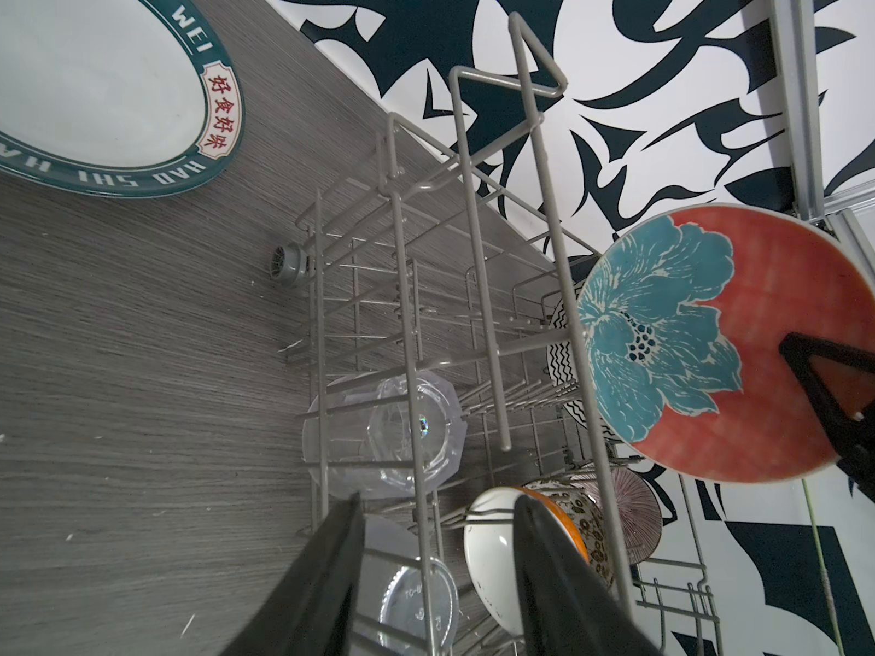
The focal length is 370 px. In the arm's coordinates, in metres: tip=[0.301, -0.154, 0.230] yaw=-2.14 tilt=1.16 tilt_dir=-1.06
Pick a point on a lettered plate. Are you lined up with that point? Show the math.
Lettered plate: pixel (88, 94)
Going straight down, the gripper lands at: (432, 523)
Gap right in the picture ≈ -0.122 m
Gap up in the picture ≈ 0.237 m
Picture right, in the arm's axes = (cos(yaw), sin(yaw)) = (cos(-2.14), sin(-2.14)) = (-0.539, -0.842)
Picture up, in the arm's axes = (-sin(yaw), cos(yaw)) = (0.842, -0.539)
Move = gap right × picture right + gap up × picture up = -0.122 × (-0.539, -0.842) + 0.237 × (0.842, -0.539) = (0.265, -0.025) m
New position = tip + move = (0.301, -0.154) + (0.265, -0.025) = (0.566, -0.179) m
Distance to move = √(0.265² + (-0.025)²) = 0.266 m
Lined up (within 0.02 m)? 0.266 ≥ 0.02, so no
